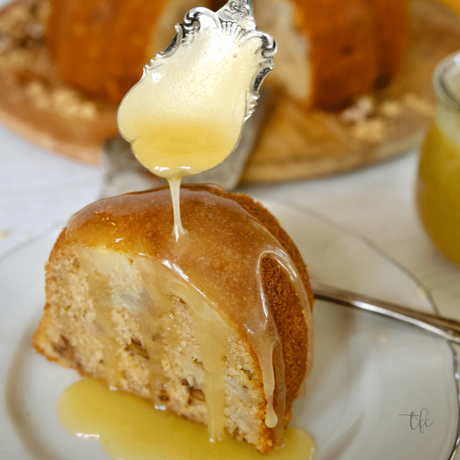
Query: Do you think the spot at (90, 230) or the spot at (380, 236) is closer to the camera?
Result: the spot at (90, 230)
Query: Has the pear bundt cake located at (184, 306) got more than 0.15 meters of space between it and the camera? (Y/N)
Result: Y
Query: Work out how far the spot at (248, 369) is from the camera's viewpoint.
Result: 0.255 meters
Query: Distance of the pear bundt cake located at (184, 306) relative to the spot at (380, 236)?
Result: 0.143 meters
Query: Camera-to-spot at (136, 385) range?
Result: 0.283 meters
